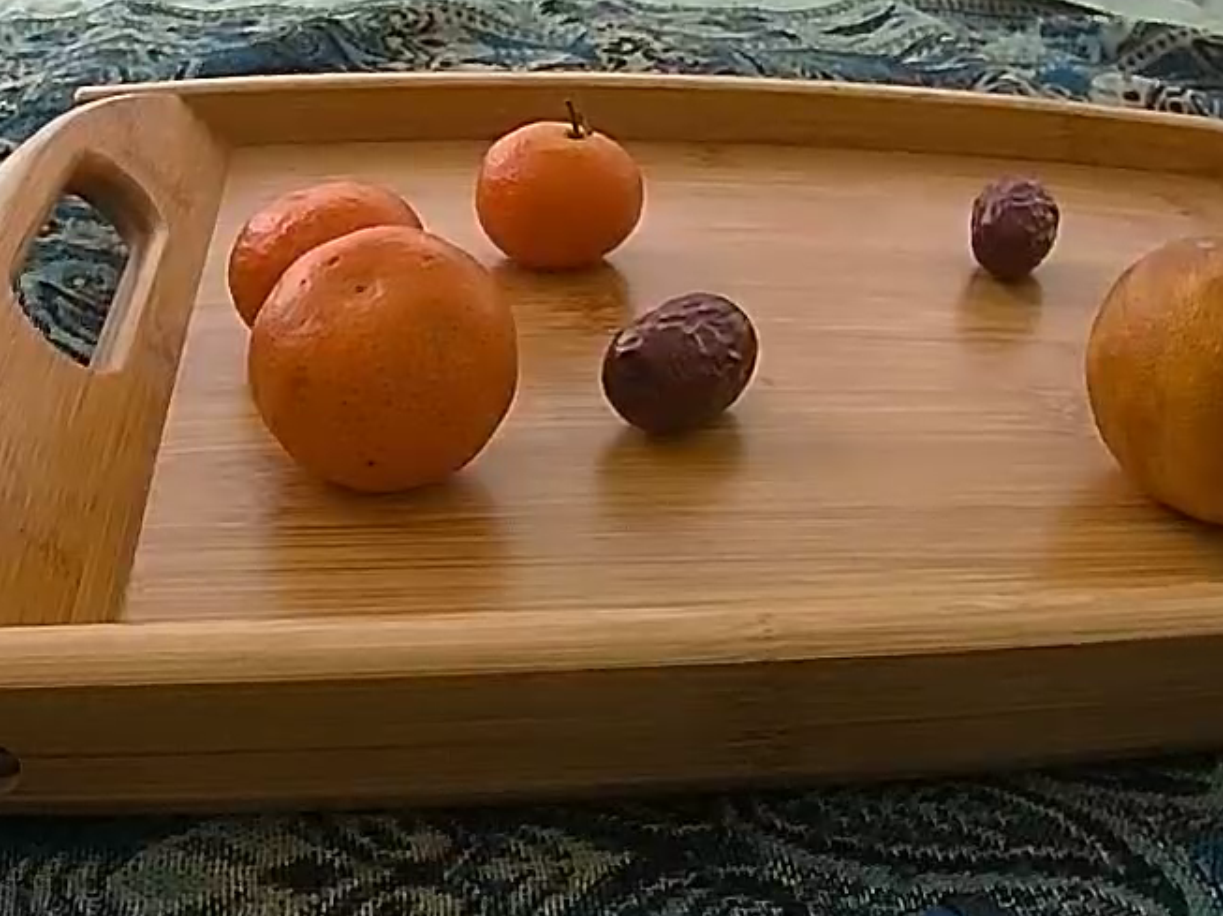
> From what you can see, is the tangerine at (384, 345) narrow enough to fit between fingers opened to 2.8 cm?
No
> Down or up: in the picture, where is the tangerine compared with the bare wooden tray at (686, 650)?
Up
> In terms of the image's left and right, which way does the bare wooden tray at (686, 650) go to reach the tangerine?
Left
